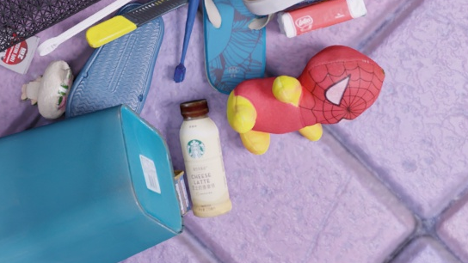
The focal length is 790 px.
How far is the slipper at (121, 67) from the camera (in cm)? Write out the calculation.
Edges: (161, 17), (67, 118)
Actual span across the line of sight ~ 19.9 cm
Span in the image = sqrt((161 - 67)**2 + (118 - 17)**2) = 138 px
Depth = focal length * actual span / span in the image = 790 * 19.9 / 138 = 113.9 cm
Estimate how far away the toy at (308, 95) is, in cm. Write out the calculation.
Edges: (234, 129), (382, 68)
Actual span across the line of sight ~ 21.8 cm
Span in the image = sqrt((382 - 234)**2 + (129 - 68)**2) = 160 px
Depth = focal length * actual span / span in the image = 790 * 21.8 / 160 = 107.6 cm
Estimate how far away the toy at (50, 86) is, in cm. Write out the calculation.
Edges: (54, 61), (54, 119)
Actual span across the line of sight ~ 8.5 cm
Span in the image = 119 - 61 = 58 px
Depth = focal length * actual span / span in the image = 790 * 8.5 / 58 = 115.8 cm
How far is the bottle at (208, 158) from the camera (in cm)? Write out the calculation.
Edges: (192, 100), (213, 217)
Actual span across the line of sight ~ 16.9 cm
Span in the image = sqrt((213 - 192)**2 + (217 - 100)**2) = 119 px
Depth = focal length * actual span / span in the image = 790 * 16.9 / 119 = 112.2 cm
